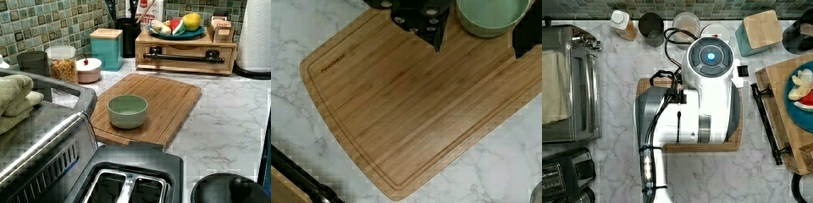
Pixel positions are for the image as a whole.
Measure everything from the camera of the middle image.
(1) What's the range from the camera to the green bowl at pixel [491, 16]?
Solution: 42.4 centimeters
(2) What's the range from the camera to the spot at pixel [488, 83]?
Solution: 42.9 centimeters
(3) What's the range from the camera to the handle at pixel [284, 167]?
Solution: 37.7 centimeters
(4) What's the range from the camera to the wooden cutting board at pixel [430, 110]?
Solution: 43.4 centimeters
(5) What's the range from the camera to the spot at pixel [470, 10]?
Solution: 42.8 centimeters
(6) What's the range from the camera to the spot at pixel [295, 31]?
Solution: 49.5 centimeters
